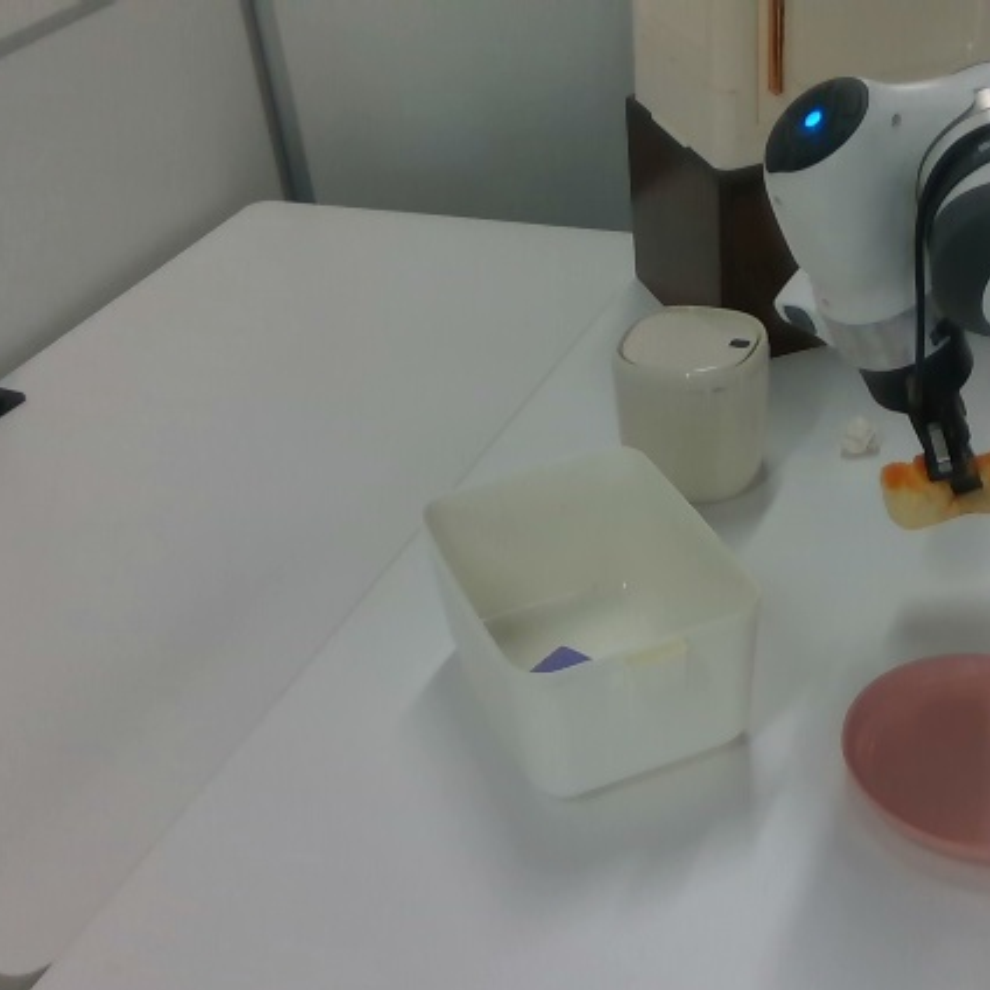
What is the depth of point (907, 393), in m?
0.959
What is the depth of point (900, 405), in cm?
97.1
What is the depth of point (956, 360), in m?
0.952
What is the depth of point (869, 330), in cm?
90.3
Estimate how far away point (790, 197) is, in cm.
83.2
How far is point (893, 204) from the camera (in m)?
0.837
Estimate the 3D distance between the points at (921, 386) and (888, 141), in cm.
19.0
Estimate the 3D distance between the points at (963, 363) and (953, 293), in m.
0.170
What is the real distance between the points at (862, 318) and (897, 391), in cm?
8.0
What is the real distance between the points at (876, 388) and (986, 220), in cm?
21.6
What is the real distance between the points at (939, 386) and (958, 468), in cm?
6.2
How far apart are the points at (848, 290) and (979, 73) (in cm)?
14.5
